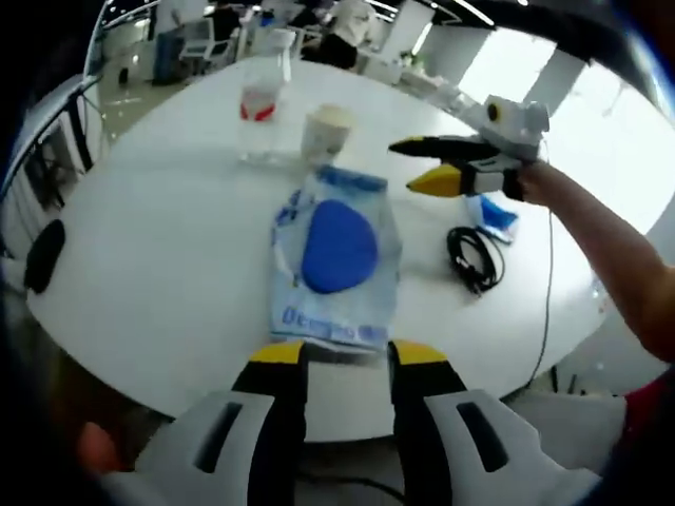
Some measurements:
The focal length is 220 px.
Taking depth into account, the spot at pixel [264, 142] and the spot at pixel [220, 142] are 8.7cm apart.
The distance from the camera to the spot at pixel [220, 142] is 26.6cm.
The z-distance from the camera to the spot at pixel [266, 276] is 18.7cm.
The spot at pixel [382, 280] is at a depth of 21.5cm.
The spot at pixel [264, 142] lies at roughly 24.6cm from the camera.
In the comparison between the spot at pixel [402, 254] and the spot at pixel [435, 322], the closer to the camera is the spot at pixel [435, 322].
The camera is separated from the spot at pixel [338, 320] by 17.2cm.
